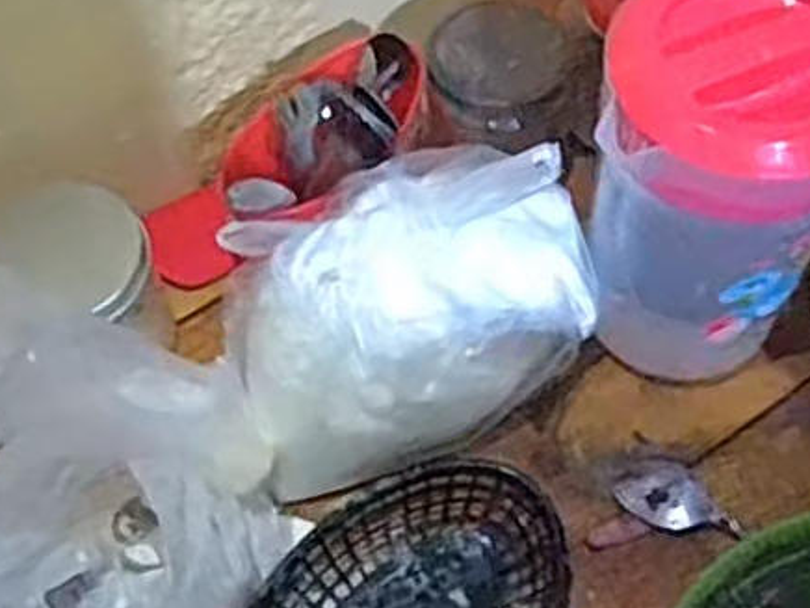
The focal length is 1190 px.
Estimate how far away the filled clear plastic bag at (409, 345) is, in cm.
63.5
